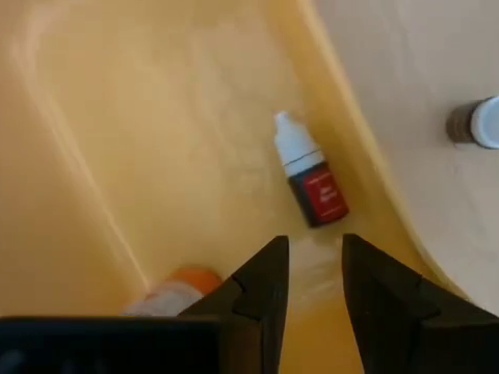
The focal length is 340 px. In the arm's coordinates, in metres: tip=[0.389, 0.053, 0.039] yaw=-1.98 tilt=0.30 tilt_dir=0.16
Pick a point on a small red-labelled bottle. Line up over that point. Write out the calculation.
Small red-labelled bottle: at (309, 184)
Spot straight below the gripper: (324, 229)
Gap right in the image ≈ -0.007 m
Gap up in the image ≈ 0.019 m
Image right, in the arm's axes = (cos(yaw), sin(yaw)) = (cos(-1.98), sin(-1.98)) = (-0.398, -0.917)
Image up, in the arm's axes = (-sin(yaw), cos(yaw)) = (0.917, -0.398)
Move = gap right × image right + gap up × image up = -0.007 × (-0.398, -0.917) + 0.019 × (0.917, -0.398) = (0.020, -0.001) m
Goal = tip + move = (0.389, 0.053) + (0.020, -0.001) = (0.409, 0.052) m
Distance to move = √(0.020² + (-0.001)²) = 0.02002 m
Lined up before the move (within 0.02 m)? 0.02002 ≥ 0.02, so no
